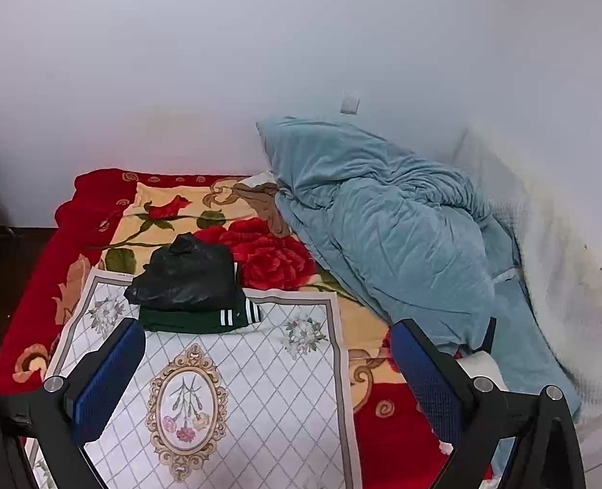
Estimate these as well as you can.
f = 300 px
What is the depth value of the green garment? 0.742 m.
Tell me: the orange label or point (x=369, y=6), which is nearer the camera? No orange label in view, so I can't say.
